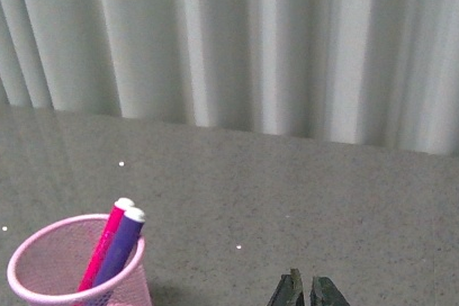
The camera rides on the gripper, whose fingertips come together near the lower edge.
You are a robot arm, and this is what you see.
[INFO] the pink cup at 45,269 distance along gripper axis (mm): 172
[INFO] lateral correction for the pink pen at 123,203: left
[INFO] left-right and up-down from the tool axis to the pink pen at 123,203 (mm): 114 left; 96 down
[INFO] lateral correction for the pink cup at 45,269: left
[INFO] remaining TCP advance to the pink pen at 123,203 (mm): 193
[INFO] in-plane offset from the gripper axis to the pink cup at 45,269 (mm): 171 left; 139 down
